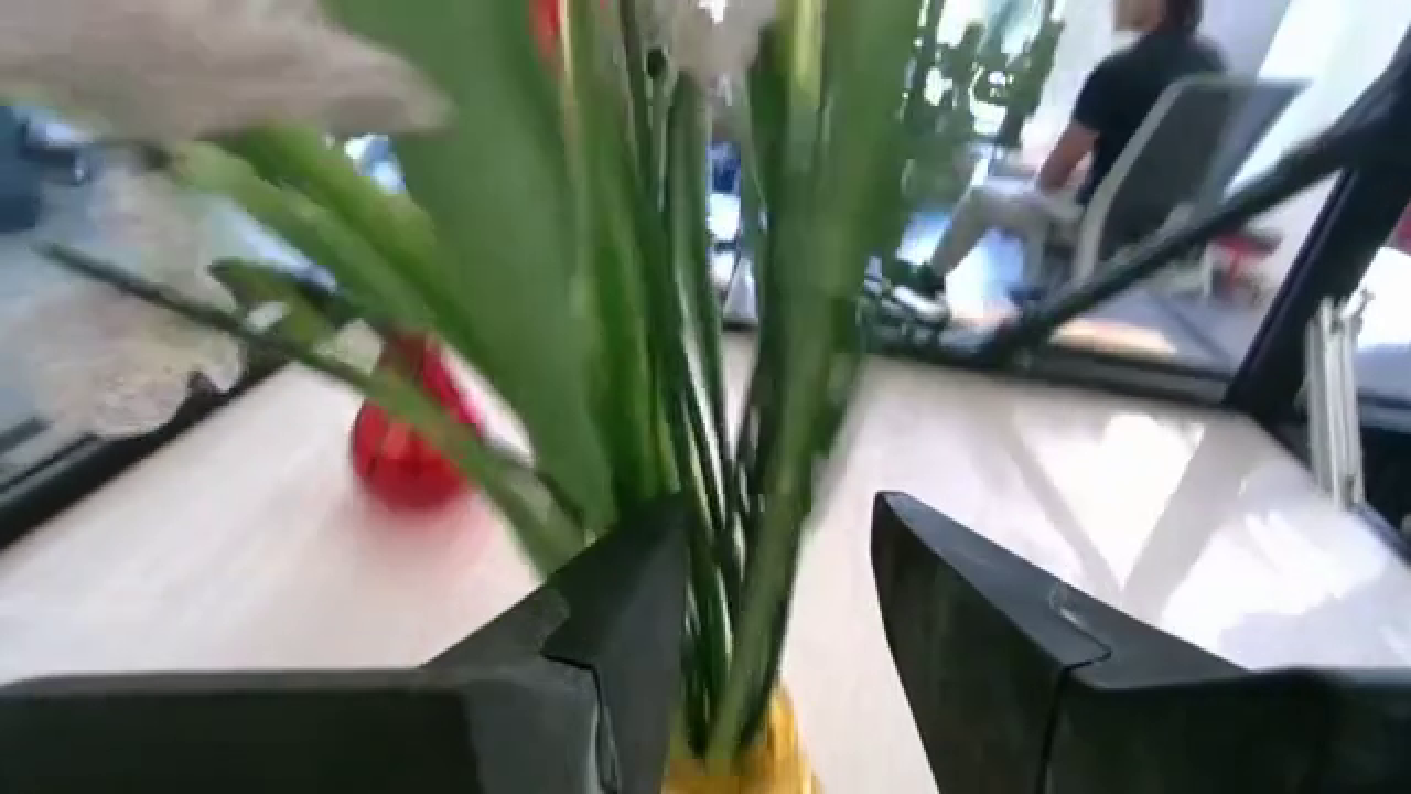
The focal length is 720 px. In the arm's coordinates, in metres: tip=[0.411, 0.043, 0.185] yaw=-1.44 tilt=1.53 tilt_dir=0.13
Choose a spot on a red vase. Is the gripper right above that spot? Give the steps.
Red vase: at (413, 481)
Going straight down, the gripper lands at: (778, 528)
Error right in the picture ≈ -0.146 m
Error up in the picture ≈ 0.221 m
Picture right, in the arm's axes = (cos(yaw), sin(yaw)) = (cos(-1.44), sin(-1.44)) = (0.130, -0.991)
Picture up, in the arm's axes = (-sin(yaw), cos(yaw)) = (0.991, 0.130)
Move = error right * picture right + error up * picture up = -0.146 * (0.130, -0.991) + 0.221 * (0.991, 0.130) = (0.200, 0.173) m
New position = tip + move = (0.411, 0.043) + (0.200, 0.173) = (0.611, 0.216) m
Distance to move = sqrt(0.200^2 + 0.173^2) = 0.264 m
Lined up (within 0.02 m)? 0.264 >= 0.02, so no
